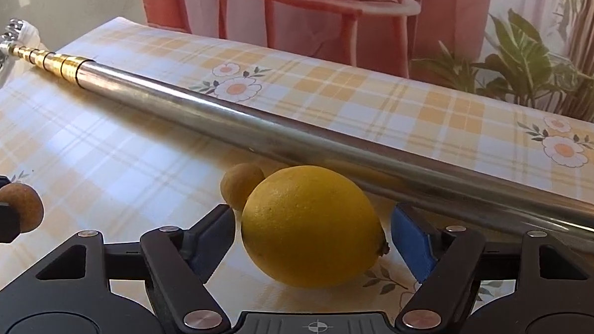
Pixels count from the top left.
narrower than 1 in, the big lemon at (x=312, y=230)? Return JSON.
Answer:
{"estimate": false}
